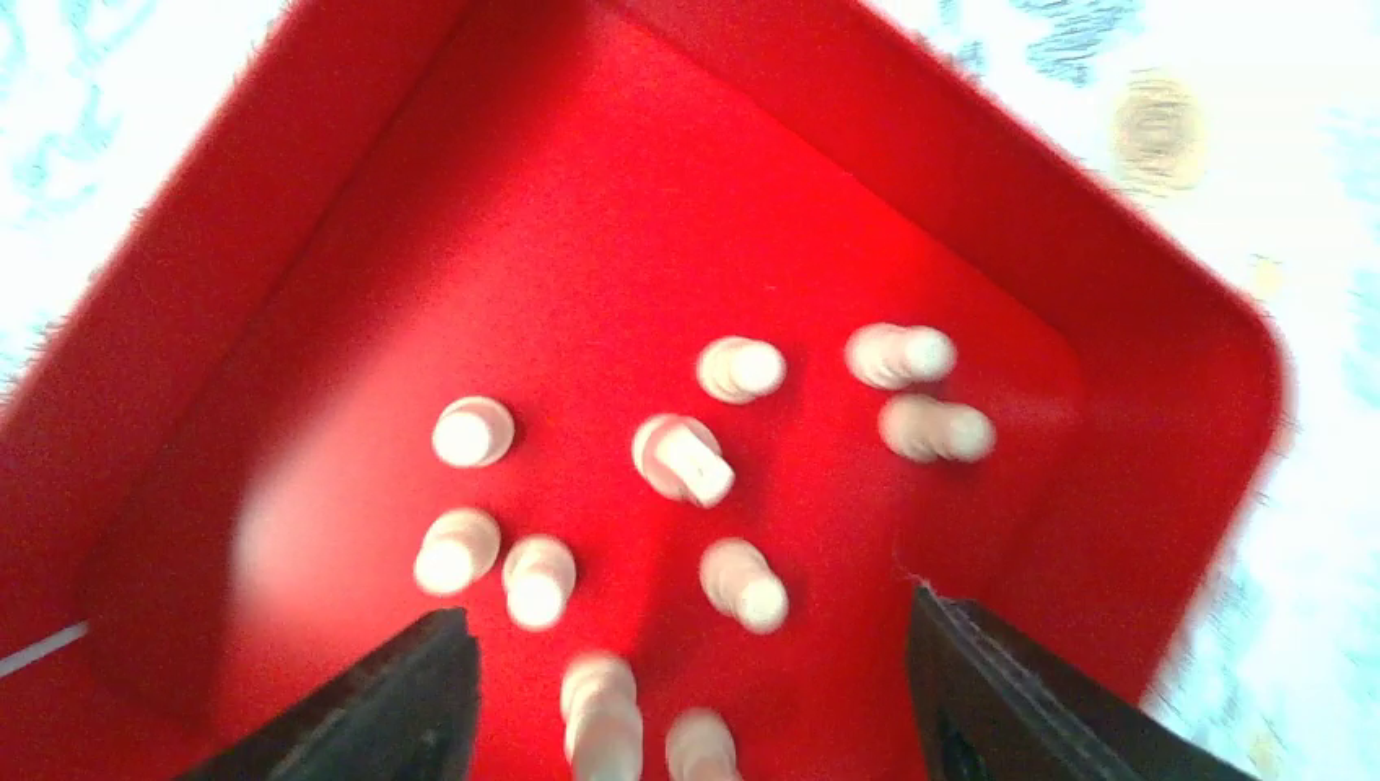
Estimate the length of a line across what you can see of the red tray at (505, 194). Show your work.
Actual size ≈ 21.0 cm
Opposite edges: (25, 388), (1280, 391)
Size in pixels = √((1280 - 25)² + (391 - 388)²) = 1255 px
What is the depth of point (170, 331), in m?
0.120
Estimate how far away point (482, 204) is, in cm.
15.7
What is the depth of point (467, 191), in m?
0.156
